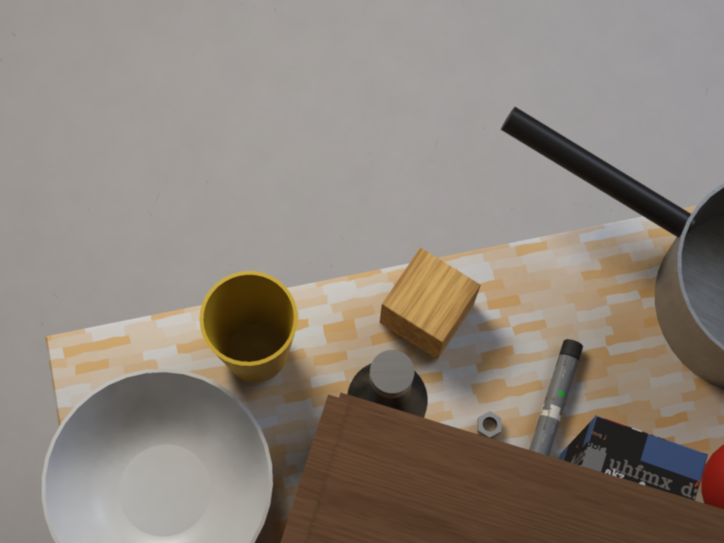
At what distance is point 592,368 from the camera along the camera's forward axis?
1.176 meters

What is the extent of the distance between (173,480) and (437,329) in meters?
0.249

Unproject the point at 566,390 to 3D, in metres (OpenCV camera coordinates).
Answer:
(0.171, 0.099, 1.154)

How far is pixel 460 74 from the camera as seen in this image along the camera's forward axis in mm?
1920

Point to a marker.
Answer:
[556,396]

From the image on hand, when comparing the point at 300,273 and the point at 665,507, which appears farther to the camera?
the point at 300,273

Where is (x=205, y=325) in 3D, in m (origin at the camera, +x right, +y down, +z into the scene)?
(-0.121, 0.042, 1.074)

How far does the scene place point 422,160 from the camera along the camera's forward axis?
188.2 cm

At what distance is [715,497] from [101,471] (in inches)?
19.43

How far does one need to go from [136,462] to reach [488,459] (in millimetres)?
402

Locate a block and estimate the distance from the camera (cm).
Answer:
[428, 302], 112.9 cm

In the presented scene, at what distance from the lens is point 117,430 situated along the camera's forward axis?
1139 millimetres

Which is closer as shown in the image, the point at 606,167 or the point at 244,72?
the point at 606,167

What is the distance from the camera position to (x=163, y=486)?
1.136 metres

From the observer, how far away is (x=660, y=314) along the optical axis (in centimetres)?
117.6

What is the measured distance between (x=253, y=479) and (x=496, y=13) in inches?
40.38

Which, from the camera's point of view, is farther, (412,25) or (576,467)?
(412,25)

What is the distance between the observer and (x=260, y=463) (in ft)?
3.634

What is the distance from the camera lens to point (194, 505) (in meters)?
1.132
